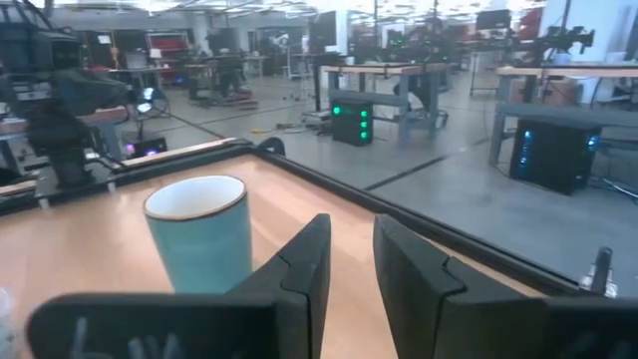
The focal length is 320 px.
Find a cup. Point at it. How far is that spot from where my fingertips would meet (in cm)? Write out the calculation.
Where the fingertips would meet: pixel (349, 234), depth ≈ 10.9 cm
Cup: pixel (195, 209), depth ≈ 27.4 cm
Forward = object depth − fingertip depth = 27.4 − 10.9 = 16.5 cm
Right of the fingertips ≈ -11.5 cm
Down from the fingertips ≈ 0.7 cm
Distance = √(forward² + right² + down²) = √(16.5² + (-11.5)² + 0.7²) = 20.1 cm
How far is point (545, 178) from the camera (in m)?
2.33
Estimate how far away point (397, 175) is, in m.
2.78
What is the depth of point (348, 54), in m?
3.65
